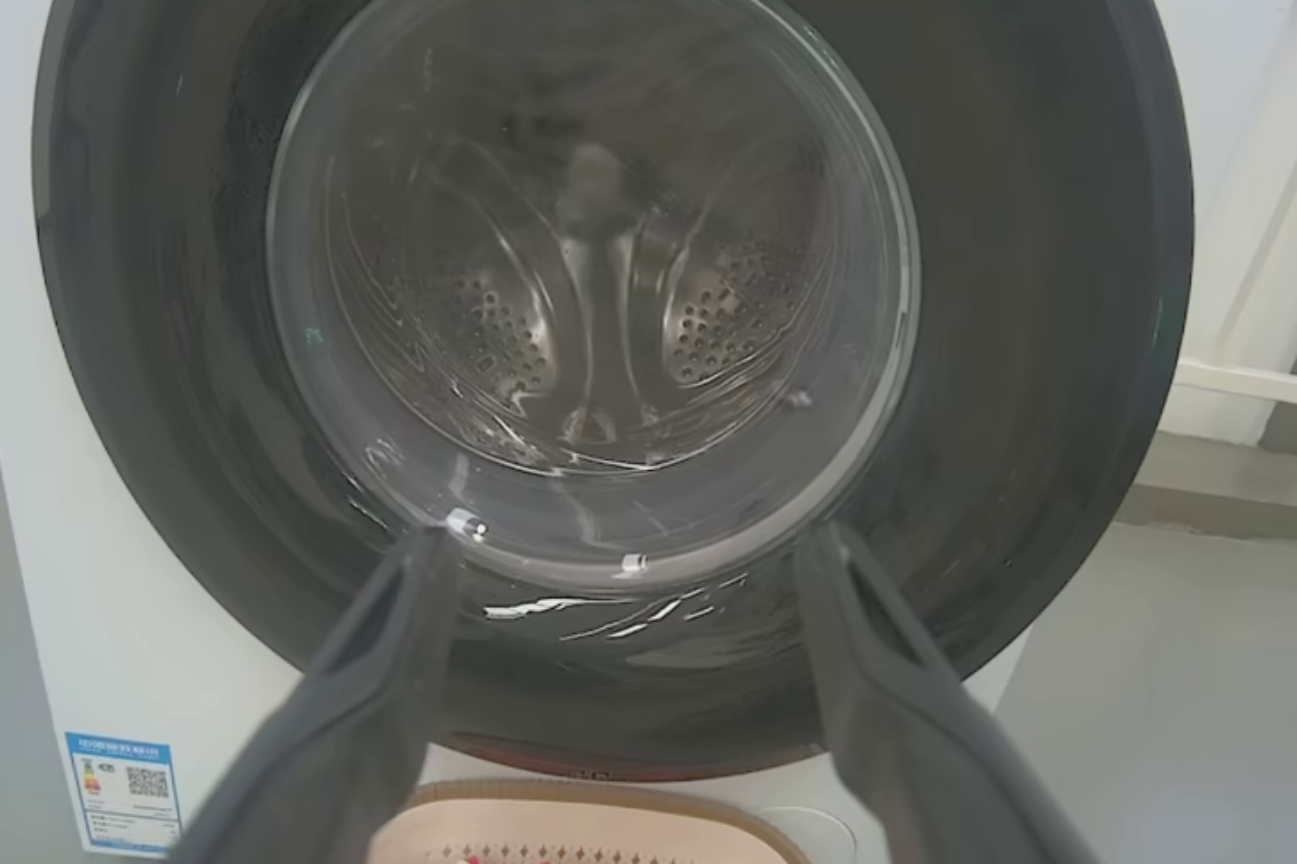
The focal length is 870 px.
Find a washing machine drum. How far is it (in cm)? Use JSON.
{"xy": [613, 151], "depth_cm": 44.1}
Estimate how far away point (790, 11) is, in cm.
36.9
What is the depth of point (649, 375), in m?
0.502
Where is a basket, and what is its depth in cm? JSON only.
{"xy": [701, 863], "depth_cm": 58.8}
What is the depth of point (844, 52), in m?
0.369
